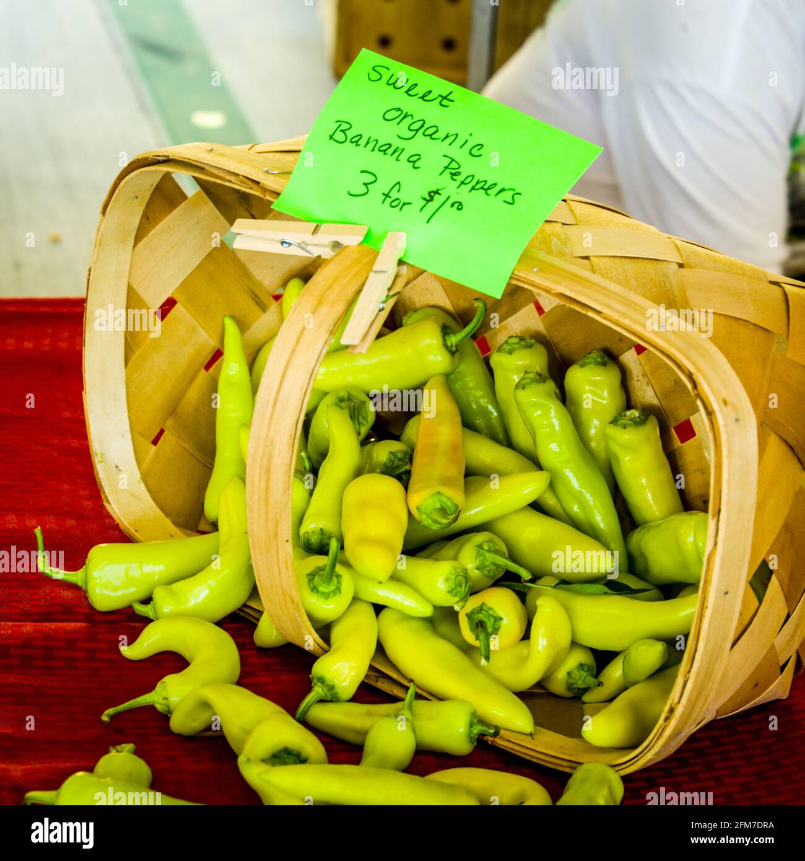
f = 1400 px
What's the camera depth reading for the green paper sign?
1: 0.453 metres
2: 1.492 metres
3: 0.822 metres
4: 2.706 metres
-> 3
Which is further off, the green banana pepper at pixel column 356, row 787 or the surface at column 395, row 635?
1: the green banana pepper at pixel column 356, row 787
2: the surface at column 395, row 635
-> 2
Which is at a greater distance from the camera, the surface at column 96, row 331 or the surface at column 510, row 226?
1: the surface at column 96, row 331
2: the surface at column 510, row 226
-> 1
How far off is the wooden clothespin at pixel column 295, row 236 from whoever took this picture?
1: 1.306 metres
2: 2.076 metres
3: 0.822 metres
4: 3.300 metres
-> 3
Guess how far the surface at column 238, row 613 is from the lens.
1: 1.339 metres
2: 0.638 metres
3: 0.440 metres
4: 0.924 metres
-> 4
